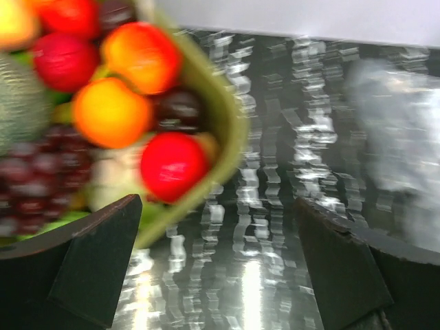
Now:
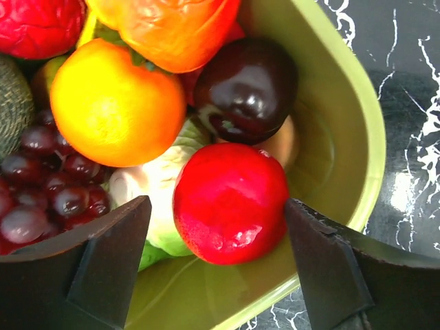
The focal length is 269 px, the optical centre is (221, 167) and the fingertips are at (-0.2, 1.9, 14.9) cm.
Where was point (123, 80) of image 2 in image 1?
[121, 94]
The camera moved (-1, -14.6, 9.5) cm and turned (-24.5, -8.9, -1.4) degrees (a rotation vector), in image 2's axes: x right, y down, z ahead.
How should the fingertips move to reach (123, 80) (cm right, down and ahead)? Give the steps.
Match in image 1: (121, 94)
Lens distortion: small
Without the rotation = (121, 94) rotated by (24.5, 8.9, 1.4) degrees = (152, -51)
Parallax in y = -51 - 80 = -131 px
Pixels from centre = -51 - 167 = -218 px
Depth = (focal length * move down - pixels from centre * move ahead) / parallax = (269 * (-14.6) - (-218) * 9.5) / (-131) = (-3927.4 - (-2071)) / (-131) = -1856.4 / (-131) = 14.2 cm
Right of the camera = (x - centre x) * depth / focal length = (123 - 221) * 14.2 / 269 = -5.2 cm
Down from the camera = (y - centre y) * depth / focal length = (80 - 167) * 14.2 / 269 = -4.6 cm
Offset = (right, down, depth) - fingertips = (-5.2, -4.6, 14.2) - (-0.2, 1.9, 14.9) = (-5.0, -6.5, -0.7) cm
Between the fingers? no
